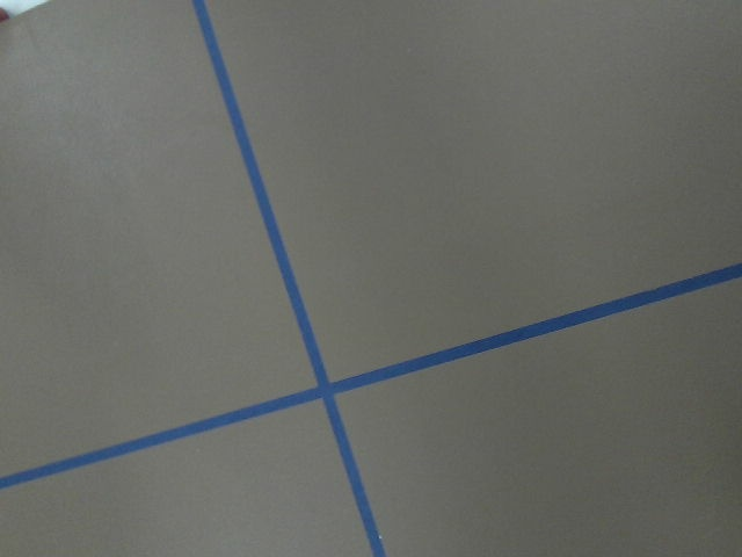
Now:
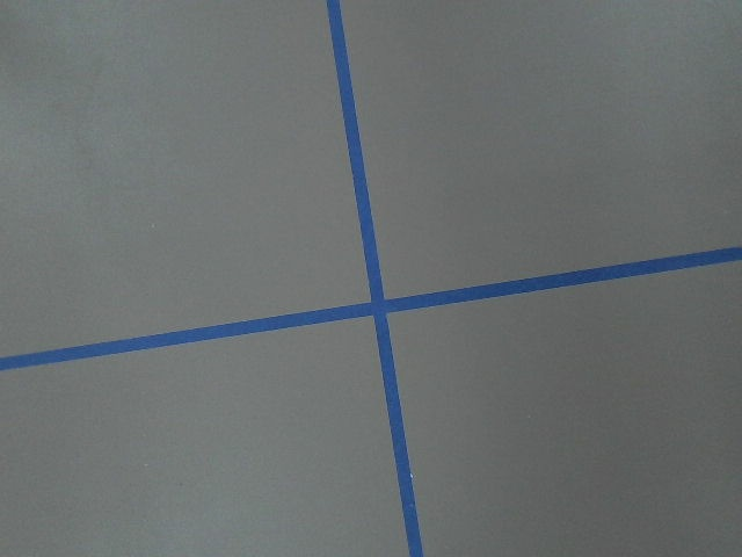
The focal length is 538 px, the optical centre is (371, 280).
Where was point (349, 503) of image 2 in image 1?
out of view
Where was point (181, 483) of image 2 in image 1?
out of view
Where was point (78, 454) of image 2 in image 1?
out of view
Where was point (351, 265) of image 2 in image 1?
[294, 356]
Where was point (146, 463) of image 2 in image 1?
out of view
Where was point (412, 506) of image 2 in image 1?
out of view
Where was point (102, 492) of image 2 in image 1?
out of view
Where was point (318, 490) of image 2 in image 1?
out of view
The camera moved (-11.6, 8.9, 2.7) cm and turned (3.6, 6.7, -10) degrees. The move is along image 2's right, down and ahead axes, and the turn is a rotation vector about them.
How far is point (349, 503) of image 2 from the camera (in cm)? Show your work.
Same point in image 1: out of view, so can't triangulate
Estimated depth ≈ 41.5 cm
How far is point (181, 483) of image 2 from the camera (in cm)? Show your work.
Same point in image 1: out of view, so can't triangulate
Estimated depth ≈ 42.5 cm
